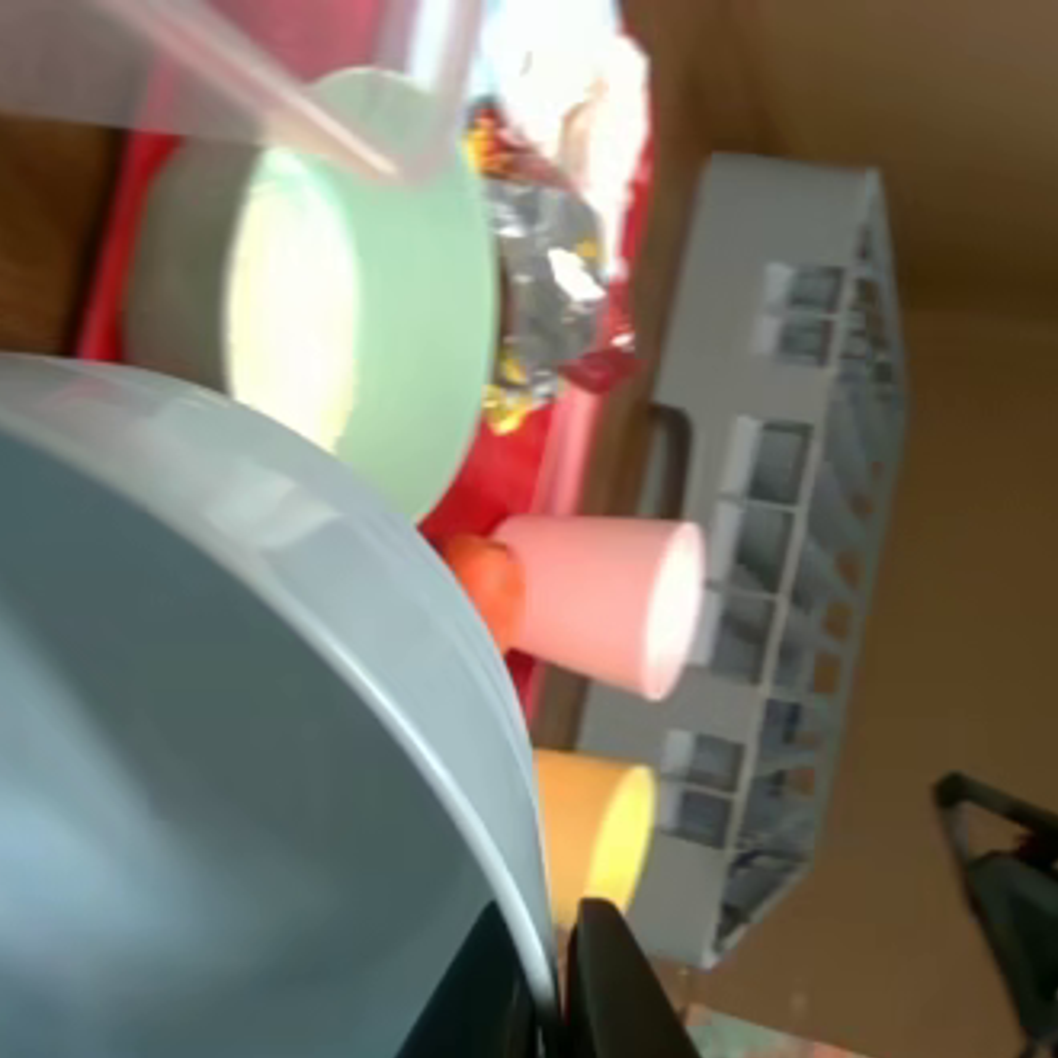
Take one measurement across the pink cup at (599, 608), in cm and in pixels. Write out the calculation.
Actual size ≈ 6.5 cm
Edges: (599, 517), (599, 678)
Apparent size = 678 - 517 = 161 px
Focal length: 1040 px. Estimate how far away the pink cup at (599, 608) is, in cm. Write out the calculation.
Distance = focal length * actual size / apparent size = 1040 * 6.5 / 161 = 42.0 cm
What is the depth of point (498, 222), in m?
0.337
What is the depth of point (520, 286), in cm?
33.6
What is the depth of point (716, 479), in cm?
60.7
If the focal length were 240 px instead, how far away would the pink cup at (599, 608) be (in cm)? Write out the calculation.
Distance = focal length * actual size / apparent size = 240 * 6.5 / 161 = 9.7 cm
